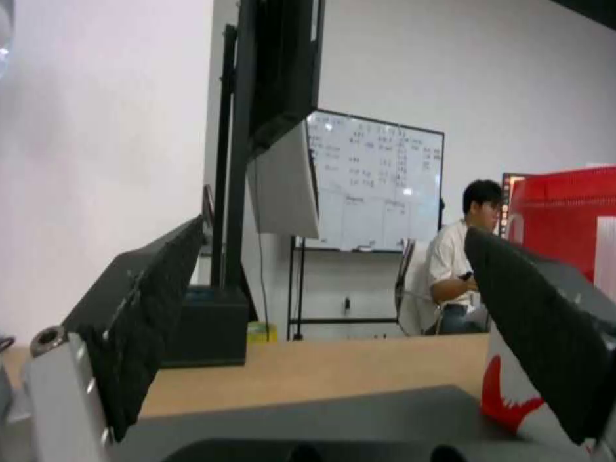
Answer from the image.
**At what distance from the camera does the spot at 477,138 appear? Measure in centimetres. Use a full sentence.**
In this image, the depth of the spot at 477,138 is roughly 357.9 cm.

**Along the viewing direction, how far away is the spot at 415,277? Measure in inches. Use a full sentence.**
The spot at 415,277 appears at a camera distance of 89.5 in.

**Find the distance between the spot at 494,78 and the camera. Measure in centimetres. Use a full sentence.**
The distance between the lens and the spot at 494,78 is 362.5 cm.

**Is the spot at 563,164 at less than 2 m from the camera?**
No.

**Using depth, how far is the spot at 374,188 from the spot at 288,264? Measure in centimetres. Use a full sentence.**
The segment joining the spot at 374,188 and the spot at 288,264 has a length of 100.5 cm.

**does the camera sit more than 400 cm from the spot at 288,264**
No.

